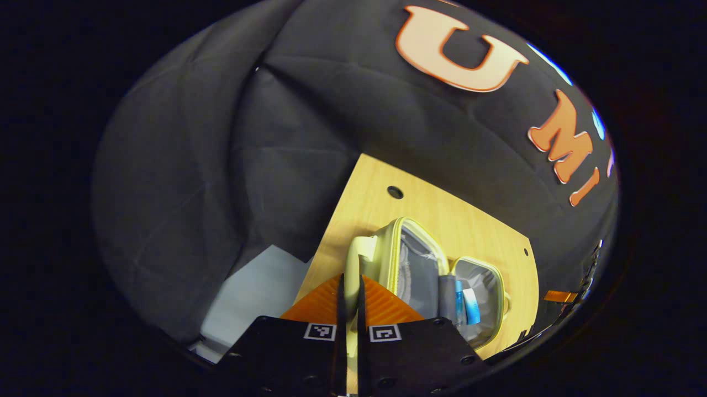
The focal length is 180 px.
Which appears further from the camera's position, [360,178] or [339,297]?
[360,178]

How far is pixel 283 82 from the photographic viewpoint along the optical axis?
38.5cm

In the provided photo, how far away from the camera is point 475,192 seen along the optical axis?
583mm

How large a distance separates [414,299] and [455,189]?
0.524 meters

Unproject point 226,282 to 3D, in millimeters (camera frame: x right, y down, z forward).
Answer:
(-798, 579, 793)

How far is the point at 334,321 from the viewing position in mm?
73

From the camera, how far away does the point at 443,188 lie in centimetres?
63.5

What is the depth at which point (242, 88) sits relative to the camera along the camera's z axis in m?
0.329

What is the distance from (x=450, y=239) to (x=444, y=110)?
0.436 m

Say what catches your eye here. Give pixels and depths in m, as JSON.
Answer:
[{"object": "pale floor", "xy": [254, 292], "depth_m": 0.823}, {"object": "lid", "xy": [487, 288], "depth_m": 0.350}]

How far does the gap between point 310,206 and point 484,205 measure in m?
0.777

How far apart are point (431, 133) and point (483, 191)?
358 mm

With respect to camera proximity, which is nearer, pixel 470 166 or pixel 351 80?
pixel 351 80

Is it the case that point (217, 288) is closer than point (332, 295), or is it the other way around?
point (332, 295)

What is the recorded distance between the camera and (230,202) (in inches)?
22.00

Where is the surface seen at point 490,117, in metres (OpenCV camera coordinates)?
(0.378, -0.263, 0.318)

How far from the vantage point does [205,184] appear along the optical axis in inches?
15.40

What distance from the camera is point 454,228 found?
0.530 m
